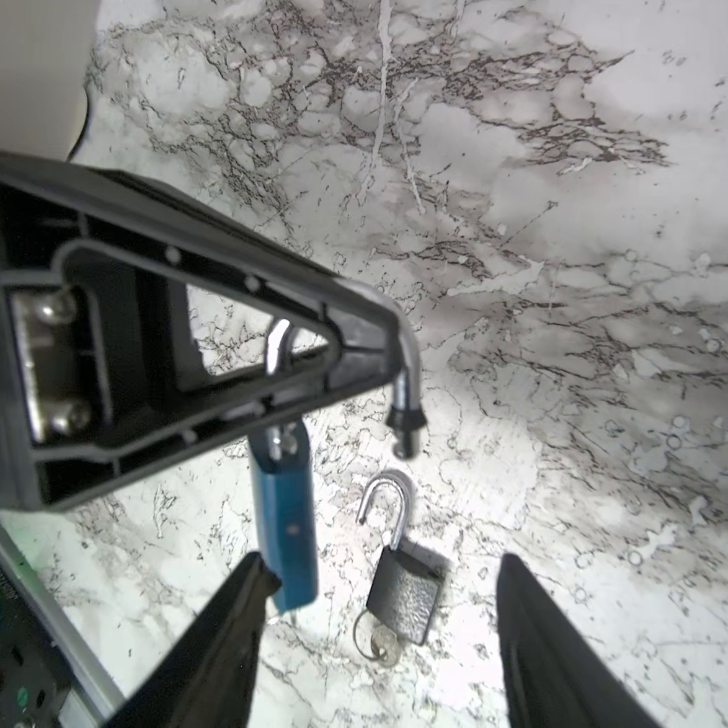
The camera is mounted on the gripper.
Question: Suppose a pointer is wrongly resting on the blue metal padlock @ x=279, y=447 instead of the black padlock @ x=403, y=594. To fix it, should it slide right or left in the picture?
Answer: Right

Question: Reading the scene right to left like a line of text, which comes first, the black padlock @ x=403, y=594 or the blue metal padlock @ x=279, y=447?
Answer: The black padlock

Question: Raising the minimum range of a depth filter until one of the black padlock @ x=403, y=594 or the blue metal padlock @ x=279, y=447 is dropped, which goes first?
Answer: The blue metal padlock

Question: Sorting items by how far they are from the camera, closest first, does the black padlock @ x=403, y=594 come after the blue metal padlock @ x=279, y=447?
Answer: Yes

